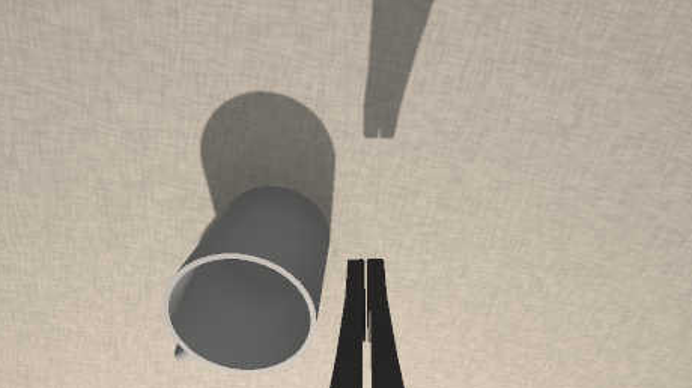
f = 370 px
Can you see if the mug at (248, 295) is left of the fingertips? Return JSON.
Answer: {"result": true}
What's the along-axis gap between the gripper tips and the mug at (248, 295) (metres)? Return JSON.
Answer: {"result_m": 0.054}
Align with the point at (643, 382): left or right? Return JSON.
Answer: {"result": "right"}
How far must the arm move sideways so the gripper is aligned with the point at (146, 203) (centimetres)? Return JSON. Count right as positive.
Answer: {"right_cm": -15.2}
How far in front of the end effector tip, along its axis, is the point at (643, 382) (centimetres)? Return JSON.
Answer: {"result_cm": 7.9}
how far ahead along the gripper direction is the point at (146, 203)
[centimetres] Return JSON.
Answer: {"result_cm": 7.9}
